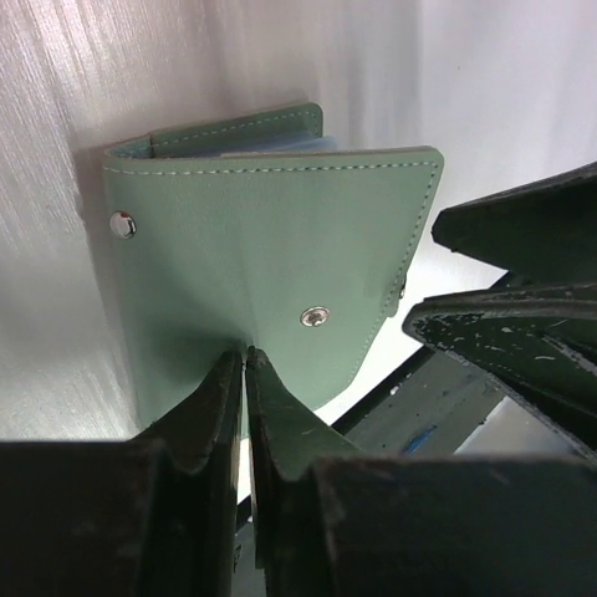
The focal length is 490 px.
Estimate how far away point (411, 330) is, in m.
0.143
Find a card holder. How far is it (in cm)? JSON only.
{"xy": [241, 249], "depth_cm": 12.4}
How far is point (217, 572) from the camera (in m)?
0.074
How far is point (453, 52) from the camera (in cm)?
18.1
